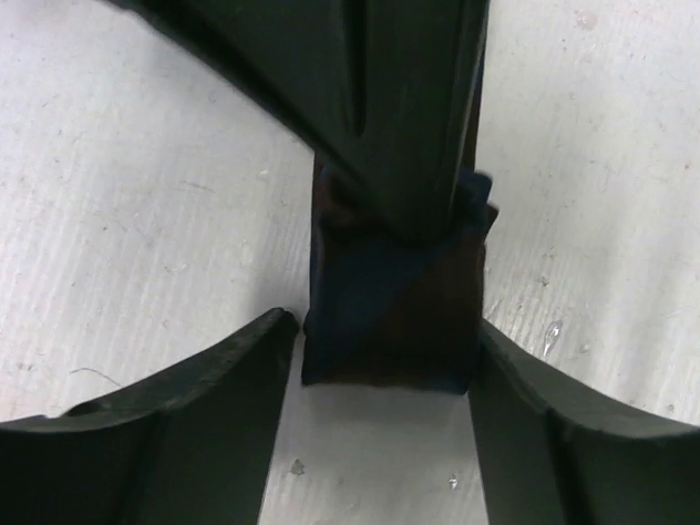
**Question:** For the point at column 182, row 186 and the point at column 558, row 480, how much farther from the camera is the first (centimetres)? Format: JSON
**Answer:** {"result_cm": 9.9}

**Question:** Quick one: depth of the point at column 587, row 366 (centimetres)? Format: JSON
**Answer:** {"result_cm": 14.8}

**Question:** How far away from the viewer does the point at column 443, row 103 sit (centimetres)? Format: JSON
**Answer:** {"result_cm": 9.3}

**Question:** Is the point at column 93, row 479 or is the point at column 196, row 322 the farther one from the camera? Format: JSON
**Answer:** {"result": "point at column 196, row 322"}

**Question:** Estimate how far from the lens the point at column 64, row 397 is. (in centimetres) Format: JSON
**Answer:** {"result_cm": 16.0}

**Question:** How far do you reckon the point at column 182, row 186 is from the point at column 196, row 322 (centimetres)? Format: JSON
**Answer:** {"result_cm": 4.4}

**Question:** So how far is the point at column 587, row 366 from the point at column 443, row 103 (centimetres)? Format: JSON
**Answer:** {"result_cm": 10.3}

